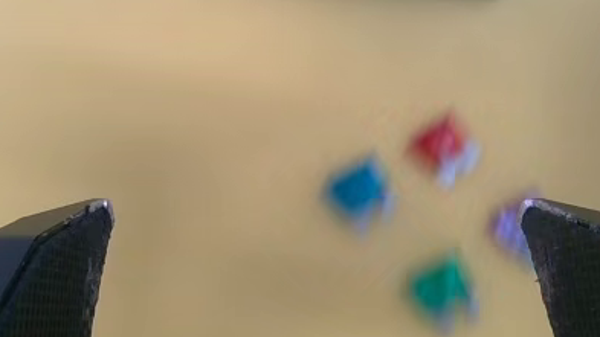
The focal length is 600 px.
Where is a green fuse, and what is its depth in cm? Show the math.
Position in the image: (440, 288)
Opposite edges: (429, 265), (456, 312)
Apparent span = sqrt((456 - 429)**2 + (312 - 265)**2) = 54 px
Physical span ~ 1.6 cm
Distance = focal length * physical span / apparent span = 600 * 1.6 / 54 = 17.8 cm
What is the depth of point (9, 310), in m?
0.06
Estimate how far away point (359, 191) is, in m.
0.20
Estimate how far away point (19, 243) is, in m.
0.07
